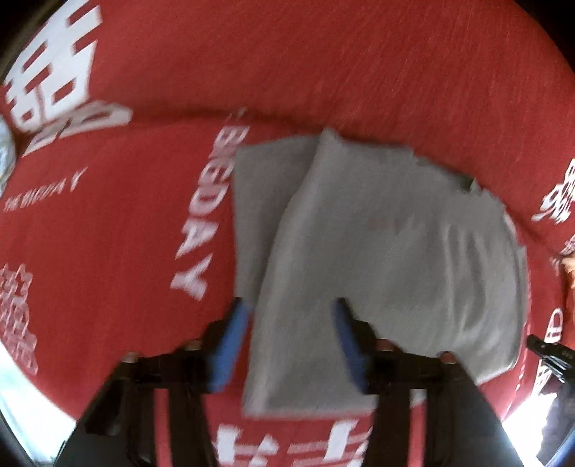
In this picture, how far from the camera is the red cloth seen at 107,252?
It's 23.4 cm away.
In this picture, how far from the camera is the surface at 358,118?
It's 25.4 cm away.
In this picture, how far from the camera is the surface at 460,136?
It's 22.6 cm away.
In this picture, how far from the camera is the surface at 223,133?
It's 26.8 cm away.
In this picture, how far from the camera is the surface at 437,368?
It's 6.4 cm away.
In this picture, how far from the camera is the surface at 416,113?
It's 21.9 cm away.
